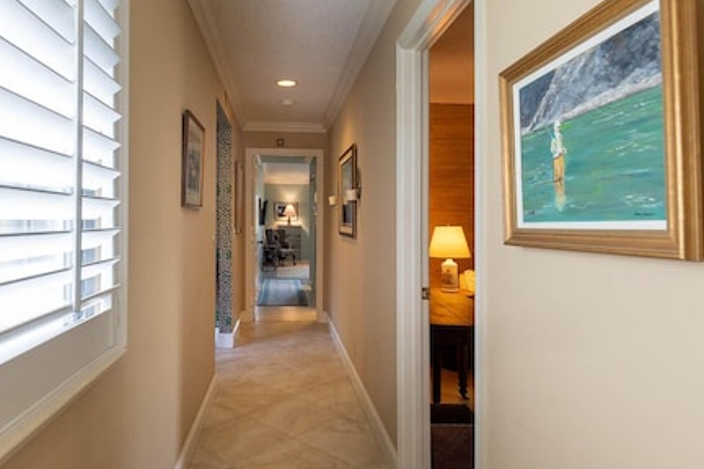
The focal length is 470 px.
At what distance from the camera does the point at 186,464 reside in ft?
7.63

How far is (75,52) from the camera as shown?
3.38 feet

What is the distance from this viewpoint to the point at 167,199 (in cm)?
197

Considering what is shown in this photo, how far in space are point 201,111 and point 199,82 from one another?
168mm

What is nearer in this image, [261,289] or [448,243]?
[448,243]

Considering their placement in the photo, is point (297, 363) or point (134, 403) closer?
point (134, 403)

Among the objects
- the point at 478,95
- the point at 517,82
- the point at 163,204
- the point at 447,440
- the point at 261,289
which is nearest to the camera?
the point at 517,82

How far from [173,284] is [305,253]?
41.3 ft

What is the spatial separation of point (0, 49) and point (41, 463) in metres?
0.81

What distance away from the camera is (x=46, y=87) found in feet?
2.98

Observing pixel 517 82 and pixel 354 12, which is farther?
pixel 354 12

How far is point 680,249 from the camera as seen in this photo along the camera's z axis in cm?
72

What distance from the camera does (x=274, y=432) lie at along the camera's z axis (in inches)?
112

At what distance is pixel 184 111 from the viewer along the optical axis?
226 cm

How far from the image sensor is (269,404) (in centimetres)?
326

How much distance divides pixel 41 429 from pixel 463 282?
148 inches

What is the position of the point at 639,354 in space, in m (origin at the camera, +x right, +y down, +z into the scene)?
(0.47, 0.20, 0.84)

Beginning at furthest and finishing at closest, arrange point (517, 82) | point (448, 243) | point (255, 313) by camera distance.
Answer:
1. point (255, 313)
2. point (448, 243)
3. point (517, 82)

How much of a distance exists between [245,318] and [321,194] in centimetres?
185

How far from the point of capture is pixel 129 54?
4.66 ft

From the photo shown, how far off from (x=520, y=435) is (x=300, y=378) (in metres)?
2.85

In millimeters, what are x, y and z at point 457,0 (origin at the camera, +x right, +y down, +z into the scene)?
(375, -861, 1808)

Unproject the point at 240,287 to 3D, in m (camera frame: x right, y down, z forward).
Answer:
(-1.37, 0.64, 5.57)
